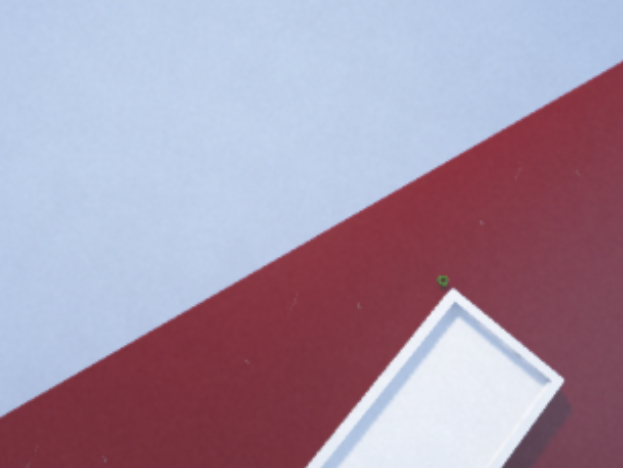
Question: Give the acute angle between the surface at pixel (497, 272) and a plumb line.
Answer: 90 deg

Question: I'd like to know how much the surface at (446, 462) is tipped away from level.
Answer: 0 deg

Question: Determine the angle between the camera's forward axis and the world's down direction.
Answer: 17 deg

